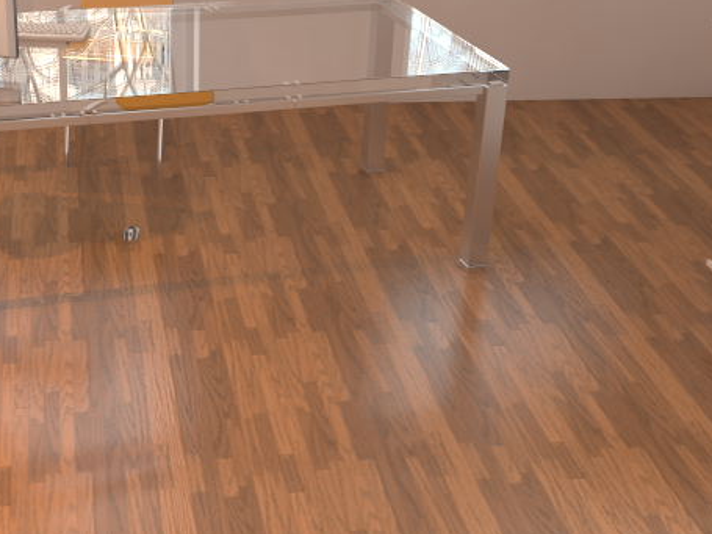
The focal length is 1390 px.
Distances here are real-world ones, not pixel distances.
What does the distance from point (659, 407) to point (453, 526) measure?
97 centimetres

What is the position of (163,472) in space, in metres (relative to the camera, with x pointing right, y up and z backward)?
(-0.54, -0.57, -3.82)

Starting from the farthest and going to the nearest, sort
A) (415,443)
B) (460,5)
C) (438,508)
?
(460,5), (415,443), (438,508)

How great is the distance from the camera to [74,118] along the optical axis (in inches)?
174

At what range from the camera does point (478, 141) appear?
5.01 metres

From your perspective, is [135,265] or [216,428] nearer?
[216,428]

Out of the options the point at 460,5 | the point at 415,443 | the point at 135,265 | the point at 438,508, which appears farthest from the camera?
the point at 460,5

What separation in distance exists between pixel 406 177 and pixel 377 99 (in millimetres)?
1255

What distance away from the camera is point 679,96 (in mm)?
7239

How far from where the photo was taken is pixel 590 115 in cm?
691

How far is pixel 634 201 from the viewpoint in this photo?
19.4ft

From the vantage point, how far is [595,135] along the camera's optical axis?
664cm

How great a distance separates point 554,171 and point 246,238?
1.56 metres

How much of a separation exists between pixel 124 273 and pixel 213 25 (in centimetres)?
100

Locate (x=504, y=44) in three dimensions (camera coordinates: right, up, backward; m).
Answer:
(0.71, 1.07, -6.94)

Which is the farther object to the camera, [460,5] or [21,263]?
[460,5]

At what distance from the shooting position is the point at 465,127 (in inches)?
262

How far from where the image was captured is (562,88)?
710 cm

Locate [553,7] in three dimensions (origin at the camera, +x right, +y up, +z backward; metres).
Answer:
(0.94, 1.24, -6.91)

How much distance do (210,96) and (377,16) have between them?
1153 millimetres

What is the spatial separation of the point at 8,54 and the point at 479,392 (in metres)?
1.89

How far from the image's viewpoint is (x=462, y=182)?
6.00m
